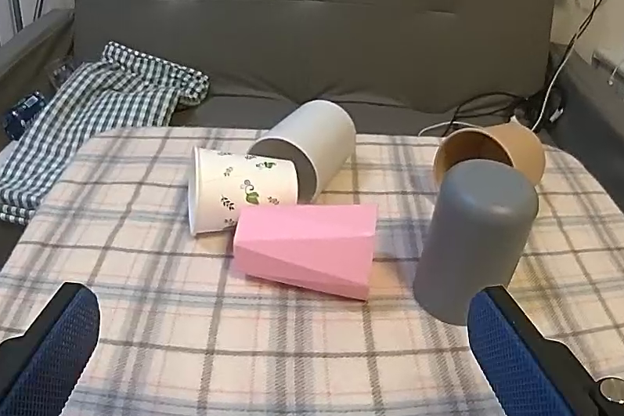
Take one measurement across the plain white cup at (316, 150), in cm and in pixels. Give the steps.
True span: about 6.7 cm
Opposite edges: (283, 119), (338, 171)
Span in the image = sqrt((338 - 283)^2 + (171 - 119)^2) = 76 px
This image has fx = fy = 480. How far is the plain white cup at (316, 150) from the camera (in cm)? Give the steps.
Depth = focal length * true span / span in the image = 480 * 6.7 / 76 = 42.3 cm
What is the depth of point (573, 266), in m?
0.359
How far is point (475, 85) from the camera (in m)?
1.048
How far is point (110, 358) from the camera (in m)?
0.276
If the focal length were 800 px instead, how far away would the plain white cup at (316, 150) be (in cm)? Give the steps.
Depth = focal length * true span / span in the image = 800 * 6.7 / 76 = 70.5 cm
